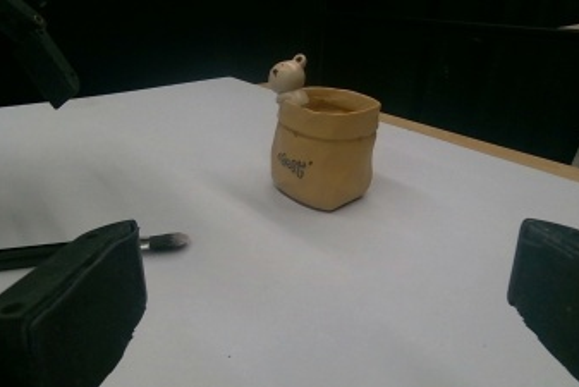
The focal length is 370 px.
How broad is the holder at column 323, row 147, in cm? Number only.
7.6
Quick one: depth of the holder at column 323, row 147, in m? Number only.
0.266
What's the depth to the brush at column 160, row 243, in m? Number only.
0.242
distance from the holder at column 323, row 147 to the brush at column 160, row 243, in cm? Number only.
12.9
